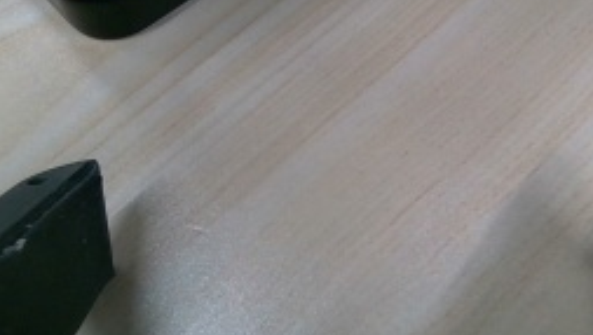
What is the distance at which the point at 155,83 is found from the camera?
114mm

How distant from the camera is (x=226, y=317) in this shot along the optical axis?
0.094m

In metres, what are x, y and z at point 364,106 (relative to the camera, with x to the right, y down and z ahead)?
(0.015, -0.013, 0.111)

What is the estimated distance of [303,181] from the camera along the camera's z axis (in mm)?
105

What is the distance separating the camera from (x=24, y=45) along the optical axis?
0.118 metres

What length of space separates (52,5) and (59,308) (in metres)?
0.082

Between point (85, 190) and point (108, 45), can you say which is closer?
point (85, 190)

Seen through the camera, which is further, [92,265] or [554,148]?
[554,148]

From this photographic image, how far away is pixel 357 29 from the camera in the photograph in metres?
0.120

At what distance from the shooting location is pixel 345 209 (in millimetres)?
102

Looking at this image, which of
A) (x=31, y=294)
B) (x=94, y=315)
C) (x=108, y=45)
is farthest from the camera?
(x=108, y=45)

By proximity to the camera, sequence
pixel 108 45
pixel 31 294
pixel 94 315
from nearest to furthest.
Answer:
1. pixel 31 294
2. pixel 94 315
3. pixel 108 45

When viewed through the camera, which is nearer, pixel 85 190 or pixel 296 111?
pixel 85 190

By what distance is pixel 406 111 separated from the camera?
0.111 meters

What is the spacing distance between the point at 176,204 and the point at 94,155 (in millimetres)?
21

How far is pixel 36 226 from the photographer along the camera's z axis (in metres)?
0.066

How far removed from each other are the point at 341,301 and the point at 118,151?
0.055 m

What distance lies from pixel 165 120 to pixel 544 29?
0.092m

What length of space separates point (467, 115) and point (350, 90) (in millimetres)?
26

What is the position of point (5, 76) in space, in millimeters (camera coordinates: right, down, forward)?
(-66, -21, 115)

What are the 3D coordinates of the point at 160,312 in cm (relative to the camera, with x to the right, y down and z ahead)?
(-2.5, 2.6, 9.4)

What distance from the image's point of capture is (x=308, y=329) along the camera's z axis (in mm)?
93

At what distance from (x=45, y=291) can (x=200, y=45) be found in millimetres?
68
